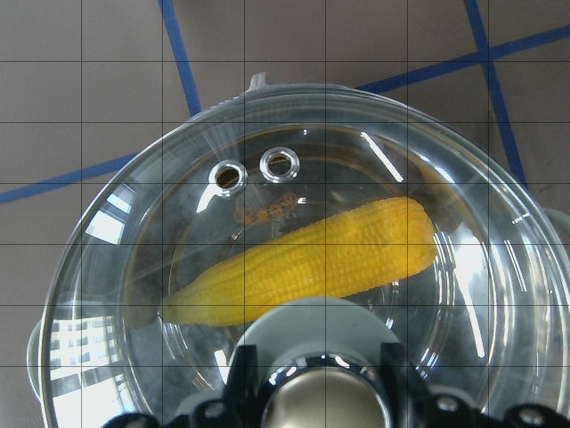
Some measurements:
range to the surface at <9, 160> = 338 millimeters.
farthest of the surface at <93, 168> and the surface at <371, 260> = The surface at <93, 168>.
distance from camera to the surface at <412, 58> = 332 millimeters.
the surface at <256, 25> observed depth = 333 millimeters.
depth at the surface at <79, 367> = 201 millimeters.
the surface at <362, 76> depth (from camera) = 333 millimeters.
